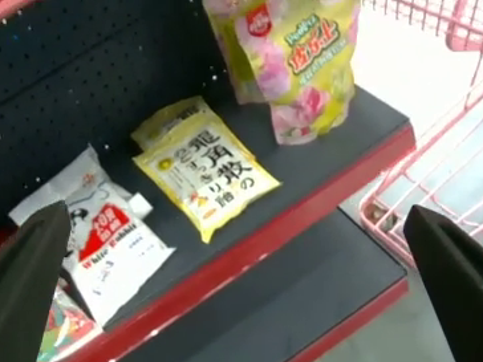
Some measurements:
Input: Tell me if the yellow bag at pixel <201, 165> is wider than 69 mm.
Output: yes
Input: please estimate depth for the yellow bag at pixel <201, 165>
Report lengths in mm. Leave out the unit.
Output: 628
